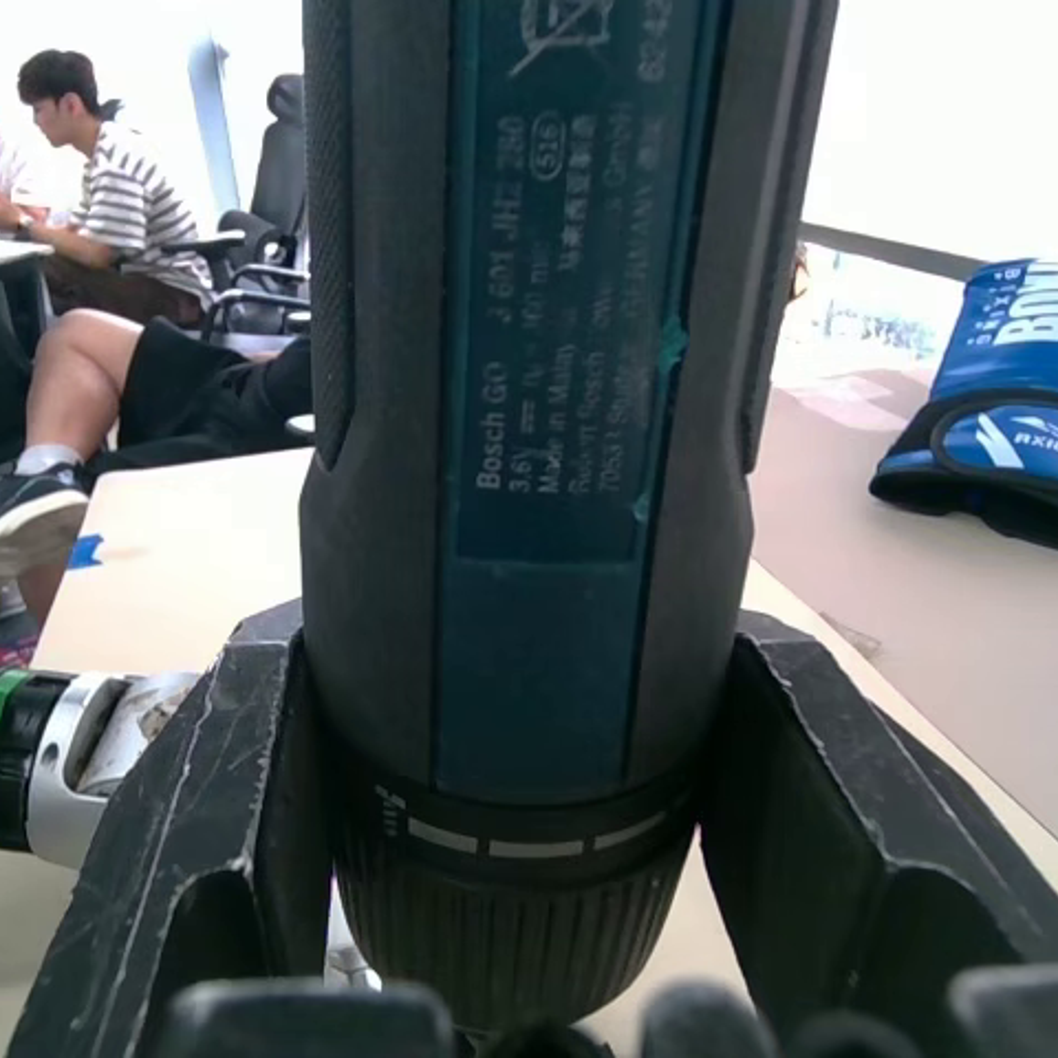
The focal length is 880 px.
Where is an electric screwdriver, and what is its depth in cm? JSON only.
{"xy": [558, 186], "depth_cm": 5.5}
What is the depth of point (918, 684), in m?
0.364
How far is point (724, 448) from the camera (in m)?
0.062
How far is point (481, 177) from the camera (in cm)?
5.5
